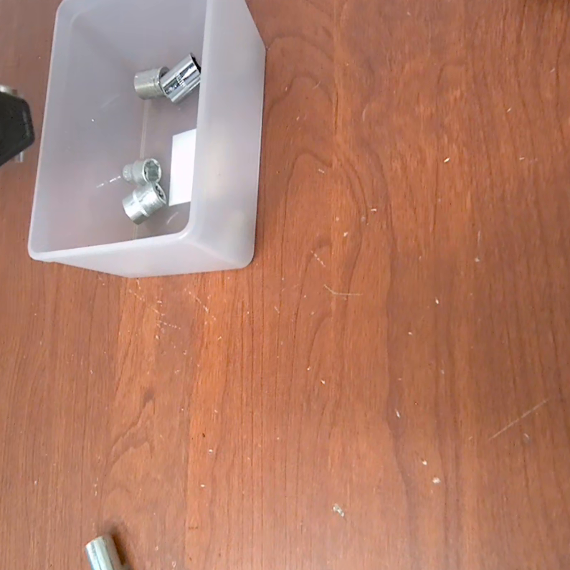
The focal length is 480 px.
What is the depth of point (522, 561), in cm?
19.3
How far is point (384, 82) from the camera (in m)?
0.250
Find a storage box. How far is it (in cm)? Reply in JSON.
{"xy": [164, 11], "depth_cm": 27.8}
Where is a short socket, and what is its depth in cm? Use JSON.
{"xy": [145, 199], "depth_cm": 30.2}
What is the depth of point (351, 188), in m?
0.250
